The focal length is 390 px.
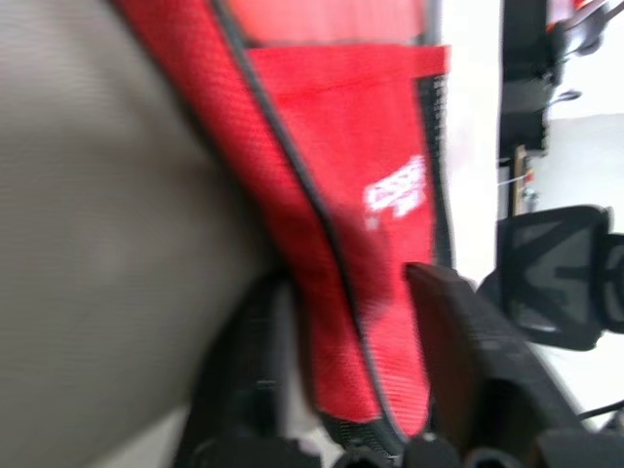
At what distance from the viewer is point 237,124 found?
0.227ft

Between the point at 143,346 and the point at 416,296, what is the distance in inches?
2.49

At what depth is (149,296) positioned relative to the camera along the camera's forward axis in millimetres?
79

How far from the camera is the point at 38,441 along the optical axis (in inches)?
2.65

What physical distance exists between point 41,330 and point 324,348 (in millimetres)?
61

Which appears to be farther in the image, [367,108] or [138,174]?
[367,108]

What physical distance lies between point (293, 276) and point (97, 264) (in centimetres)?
4.2

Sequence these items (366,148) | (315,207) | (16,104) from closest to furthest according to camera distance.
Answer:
(16,104) < (315,207) < (366,148)

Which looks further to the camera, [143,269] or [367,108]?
[367,108]

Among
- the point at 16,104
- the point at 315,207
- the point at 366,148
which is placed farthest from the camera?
the point at 366,148

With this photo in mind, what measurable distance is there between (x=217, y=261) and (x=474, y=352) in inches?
2.31

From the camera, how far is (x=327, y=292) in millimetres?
90

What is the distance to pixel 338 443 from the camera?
0.118 m

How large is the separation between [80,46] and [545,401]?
0.095 metres

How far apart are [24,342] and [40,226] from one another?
2.0 centimetres

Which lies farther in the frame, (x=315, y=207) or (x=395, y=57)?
(x=395, y=57)

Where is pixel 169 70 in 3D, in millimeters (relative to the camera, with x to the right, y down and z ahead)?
(-26, -31, 70)

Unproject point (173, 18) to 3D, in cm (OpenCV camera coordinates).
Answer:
(-2.3, -3.7, 6.3)

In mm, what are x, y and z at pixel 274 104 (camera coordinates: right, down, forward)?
(-7, -25, 73)

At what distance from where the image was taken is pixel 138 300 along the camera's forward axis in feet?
0.254

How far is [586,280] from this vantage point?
1163mm

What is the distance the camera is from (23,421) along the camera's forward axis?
65 millimetres

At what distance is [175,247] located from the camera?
8.3 centimetres
